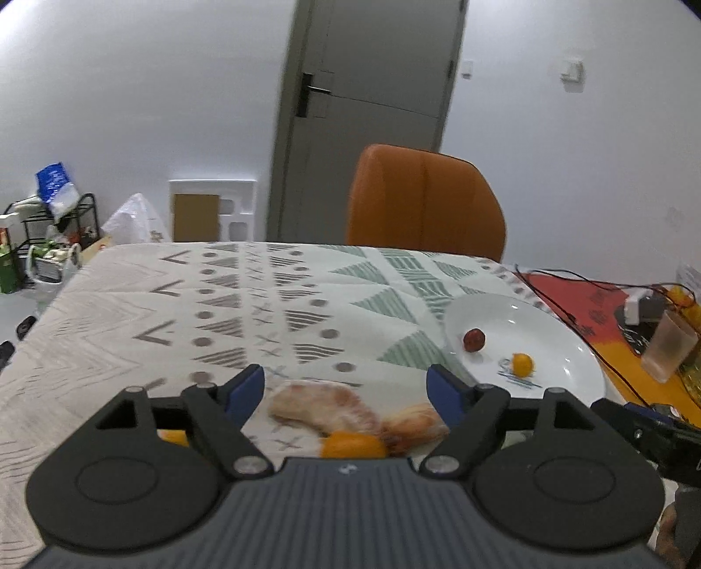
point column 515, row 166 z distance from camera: 44.5 in
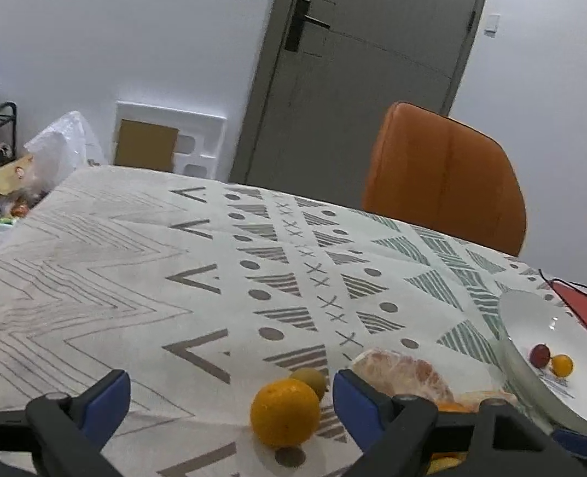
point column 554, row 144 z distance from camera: 44.1 in
